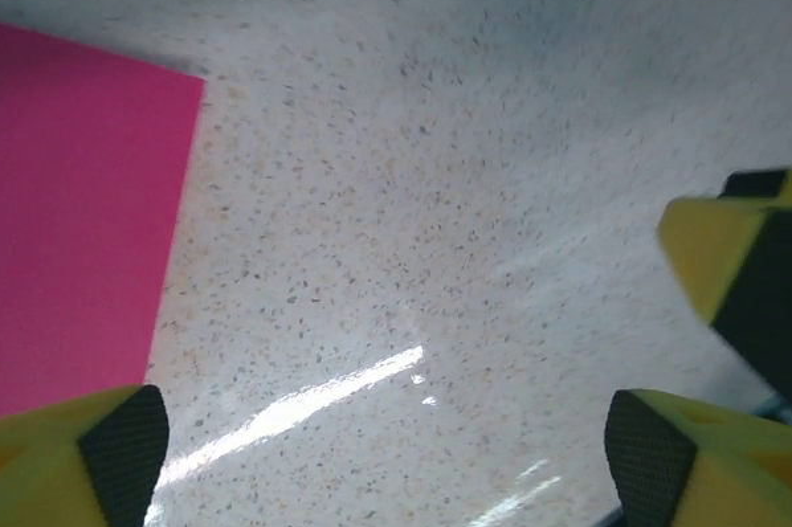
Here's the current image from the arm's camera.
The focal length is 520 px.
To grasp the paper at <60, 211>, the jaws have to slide left.
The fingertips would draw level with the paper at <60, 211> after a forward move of 0.120 m.
